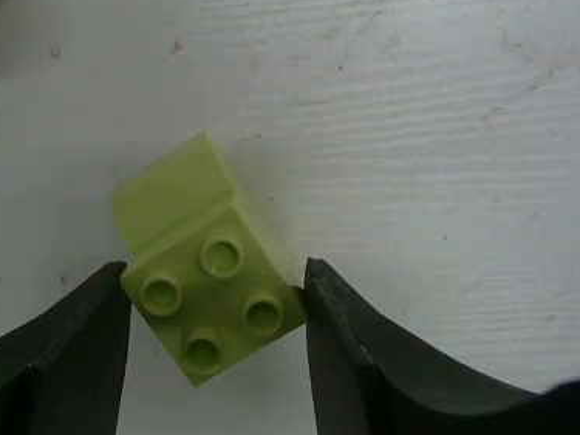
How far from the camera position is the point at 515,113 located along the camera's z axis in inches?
6.64

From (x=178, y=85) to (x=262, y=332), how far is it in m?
0.070

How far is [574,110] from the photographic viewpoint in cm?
16.9

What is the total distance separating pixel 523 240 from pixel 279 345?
0.075 metres

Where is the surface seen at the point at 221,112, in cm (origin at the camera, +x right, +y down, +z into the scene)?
(-1.9, -2.9, 16.4)

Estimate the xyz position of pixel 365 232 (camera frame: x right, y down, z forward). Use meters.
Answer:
(0.021, 0.004, 0.174)

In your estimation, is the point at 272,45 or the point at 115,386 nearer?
the point at 115,386

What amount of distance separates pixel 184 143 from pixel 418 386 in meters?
0.103

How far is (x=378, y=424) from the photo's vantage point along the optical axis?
72 mm

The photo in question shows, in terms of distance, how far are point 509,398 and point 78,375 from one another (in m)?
0.064

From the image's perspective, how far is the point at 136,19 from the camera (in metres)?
0.157

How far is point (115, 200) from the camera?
15.4cm

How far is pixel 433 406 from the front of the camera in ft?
0.206

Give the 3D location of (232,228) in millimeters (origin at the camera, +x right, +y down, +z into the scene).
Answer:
(-12, 2, 131)

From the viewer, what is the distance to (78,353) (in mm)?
96

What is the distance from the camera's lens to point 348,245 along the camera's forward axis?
17.4cm

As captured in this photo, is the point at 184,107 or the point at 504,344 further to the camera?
the point at 504,344

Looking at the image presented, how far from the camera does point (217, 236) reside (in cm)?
13.0

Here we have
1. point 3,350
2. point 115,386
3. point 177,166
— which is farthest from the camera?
point 177,166

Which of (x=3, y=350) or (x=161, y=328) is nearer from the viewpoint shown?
(x=3, y=350)

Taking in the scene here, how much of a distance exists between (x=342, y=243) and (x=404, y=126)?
0.037 meters

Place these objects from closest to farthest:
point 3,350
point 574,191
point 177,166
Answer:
1. point 3,350
2. point 177,166
3. point 574,191
